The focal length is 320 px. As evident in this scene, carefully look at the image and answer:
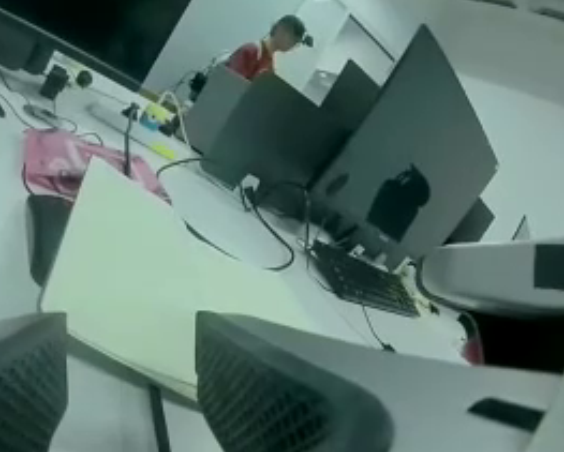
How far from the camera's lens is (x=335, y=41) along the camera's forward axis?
359.5 centimetres

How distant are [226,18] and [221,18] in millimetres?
46

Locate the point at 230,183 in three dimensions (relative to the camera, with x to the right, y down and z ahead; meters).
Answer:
(-0.105, -0.090, 0.697)

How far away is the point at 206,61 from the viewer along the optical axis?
9.590 ft

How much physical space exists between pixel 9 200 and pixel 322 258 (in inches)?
21.91

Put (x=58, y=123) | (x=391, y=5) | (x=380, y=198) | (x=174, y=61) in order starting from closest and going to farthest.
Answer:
(x=58, y=123) → (x=380, y=198) → (x=174, y=61) → (x=391, y=5)

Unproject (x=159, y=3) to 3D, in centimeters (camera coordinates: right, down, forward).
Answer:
(-13.8, -29.0, 34.2)

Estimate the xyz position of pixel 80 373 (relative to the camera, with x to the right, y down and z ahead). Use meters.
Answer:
(-0.100, 0.087, 0.153)

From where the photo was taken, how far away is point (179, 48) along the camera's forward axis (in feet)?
8.912

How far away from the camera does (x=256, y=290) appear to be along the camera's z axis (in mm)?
375

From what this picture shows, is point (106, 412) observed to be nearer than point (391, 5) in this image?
Yes

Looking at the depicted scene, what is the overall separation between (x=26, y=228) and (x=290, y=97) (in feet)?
1.869

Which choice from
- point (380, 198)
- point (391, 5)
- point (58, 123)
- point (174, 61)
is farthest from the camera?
point (391, 5)

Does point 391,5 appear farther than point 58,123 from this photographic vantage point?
Yes

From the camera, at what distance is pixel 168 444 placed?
0.515 ft

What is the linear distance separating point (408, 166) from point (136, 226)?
2.085ft

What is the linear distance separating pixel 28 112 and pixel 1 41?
0.172 m

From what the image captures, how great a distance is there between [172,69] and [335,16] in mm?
1977

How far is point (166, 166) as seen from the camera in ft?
1.863

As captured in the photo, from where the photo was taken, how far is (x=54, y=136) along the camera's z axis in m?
0.285

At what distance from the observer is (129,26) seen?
341 mm

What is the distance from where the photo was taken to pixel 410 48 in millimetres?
560

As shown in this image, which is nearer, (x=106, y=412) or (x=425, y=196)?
(x=106, y=412)
